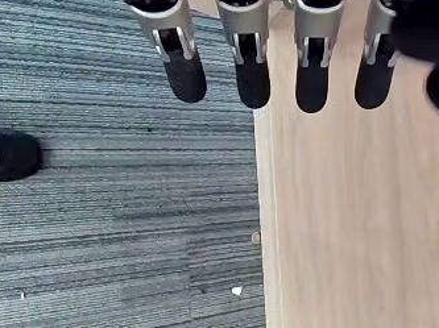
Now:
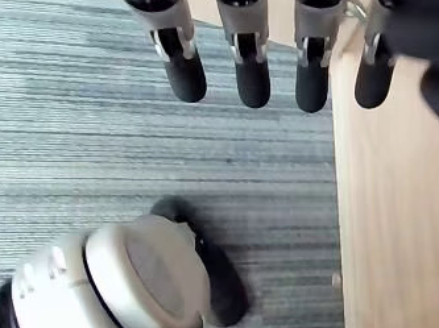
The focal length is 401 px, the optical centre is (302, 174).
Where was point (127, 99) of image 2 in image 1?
[29, 60]
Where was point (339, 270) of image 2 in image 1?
[258, 228]
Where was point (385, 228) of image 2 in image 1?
[299, 191]
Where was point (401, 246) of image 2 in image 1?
[312, 206]
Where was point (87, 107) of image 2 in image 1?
out of view
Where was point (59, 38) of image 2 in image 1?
out of view
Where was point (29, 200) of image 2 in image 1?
out of view
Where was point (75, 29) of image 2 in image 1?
out of view
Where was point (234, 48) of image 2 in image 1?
on the gripper
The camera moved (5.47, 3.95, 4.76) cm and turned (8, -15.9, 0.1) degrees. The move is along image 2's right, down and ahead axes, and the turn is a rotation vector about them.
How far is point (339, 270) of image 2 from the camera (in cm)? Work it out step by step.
Same point in image 1: (258, 228)
Lens distortion: small
With the camera's turn undone = (258, 228) rotated by (-8, 15.9, -0.1) degrees = (371, 288)
Shift in x = 371 - 339 = 32 px
Pixels from centre = 371 - 302 = 69 px
Depth = (focal length * move right - pixels from centre * move ahead) / shift = (401 * 5.47 - 69 * 4.76) / 32 = (2193.47 - 328.44) / 32 = 1865.03 / 32 = 58.3 cm
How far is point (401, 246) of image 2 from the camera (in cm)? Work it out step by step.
Same point in image 1: (312, 206)
Lens distortion: small
With the camera's turn undone = (312, 206) rotated by (-8, 15.9, -0.1) degrees = (429, 267)
Shift in x = 429 - 401 = 28 px
Pixels from centre = 429 - 302 = 127 px
Depth = (focal length * move right - pixels from centre * move ahead) / shift = (401 * 5.47 - 127 * 4.76) / 28 = (2193.47 - 604.52) / 28 = 1588.95 / 28 = 56.7 cm
